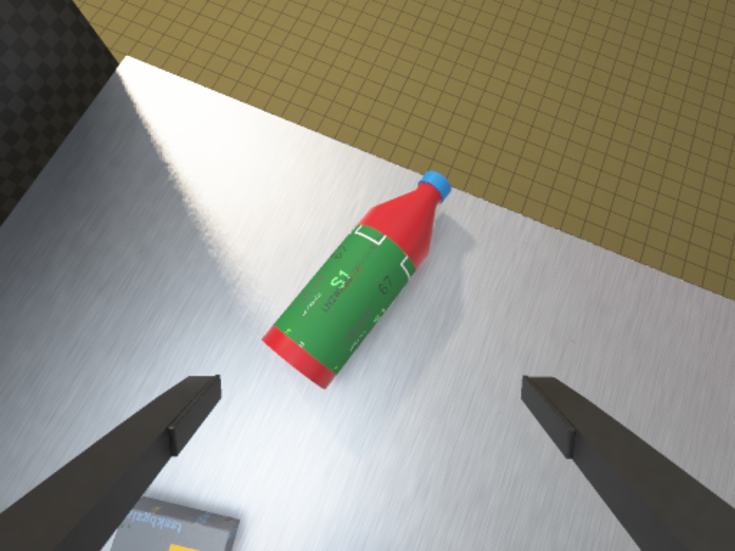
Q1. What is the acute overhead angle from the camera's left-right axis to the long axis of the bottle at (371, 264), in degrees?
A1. 53°.

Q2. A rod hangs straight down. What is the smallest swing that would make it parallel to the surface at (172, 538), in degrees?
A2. 90°.

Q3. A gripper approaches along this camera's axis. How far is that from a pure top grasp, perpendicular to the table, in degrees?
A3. 15°.

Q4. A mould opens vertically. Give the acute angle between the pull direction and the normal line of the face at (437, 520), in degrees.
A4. 0°.

